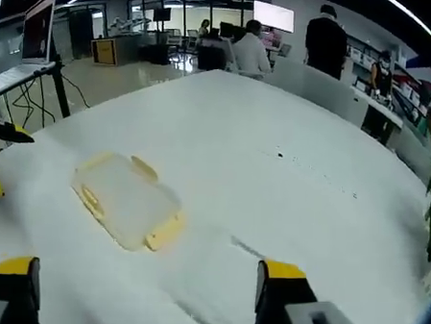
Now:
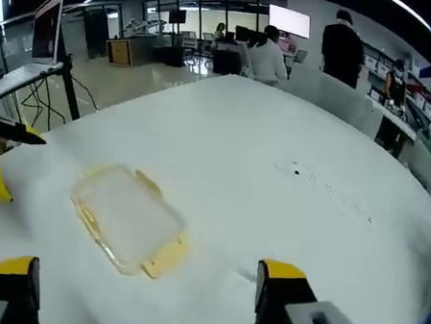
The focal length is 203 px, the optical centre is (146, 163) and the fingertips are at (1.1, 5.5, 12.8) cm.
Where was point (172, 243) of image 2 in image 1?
[170, 220]
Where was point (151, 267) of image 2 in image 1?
[152, 240]
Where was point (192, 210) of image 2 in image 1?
[185, 191]
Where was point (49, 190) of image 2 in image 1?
[46, 182]
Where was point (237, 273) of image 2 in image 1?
[232, 244]
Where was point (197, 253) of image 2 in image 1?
[193, 227]
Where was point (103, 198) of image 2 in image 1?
[103, 182]
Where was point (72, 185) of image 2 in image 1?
[70, 174]
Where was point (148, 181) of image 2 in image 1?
[144, 166]
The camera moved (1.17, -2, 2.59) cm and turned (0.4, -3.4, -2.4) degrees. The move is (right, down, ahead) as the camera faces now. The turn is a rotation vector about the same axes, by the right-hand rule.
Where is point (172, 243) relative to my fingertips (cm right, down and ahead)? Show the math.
Match in image 1: (170, 220)
Lens distortion: too large to triangulate
Depth by eye ≈ 22.7 cm
Right of the camera ≈ 3.1 cm
Down from the camera ≈ 9.5 cm
Offset = (right, down, depth) - fingertips = (3.1, 9.5, 22.7) - (1.1, 5.5, 12.8) = (2.0, 4.0, 9.9) cm
Between the fingers? no
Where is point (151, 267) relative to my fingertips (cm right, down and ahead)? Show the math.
Match in image 1: (152, 240)
Lens distortion: too large to triangulate
Depth by eye ≈ 20.3 cm
Right of the camera ≈ 0.5 cm
Down from the camera ≈ 11.5 cm
Offset = (right, down, depth) - fingertips = (0.5, 11.5, 20.3) - (1.1, 5.5, 12.8) = (-0.6, 6.0, 7.5) cm
Between the fingers? no
